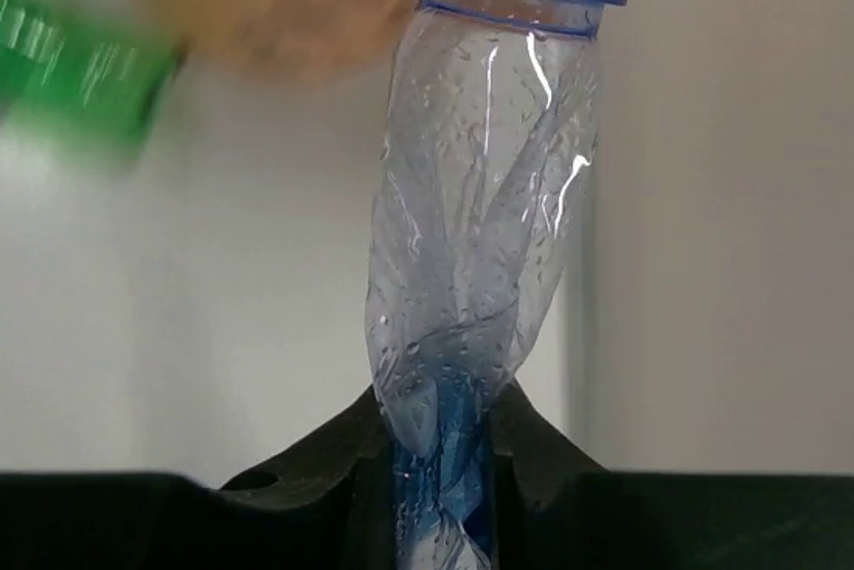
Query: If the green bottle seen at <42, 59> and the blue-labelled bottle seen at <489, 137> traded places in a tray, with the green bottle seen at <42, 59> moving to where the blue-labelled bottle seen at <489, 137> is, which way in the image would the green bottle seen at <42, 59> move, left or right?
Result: right
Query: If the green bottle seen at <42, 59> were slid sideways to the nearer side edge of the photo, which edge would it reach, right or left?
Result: left
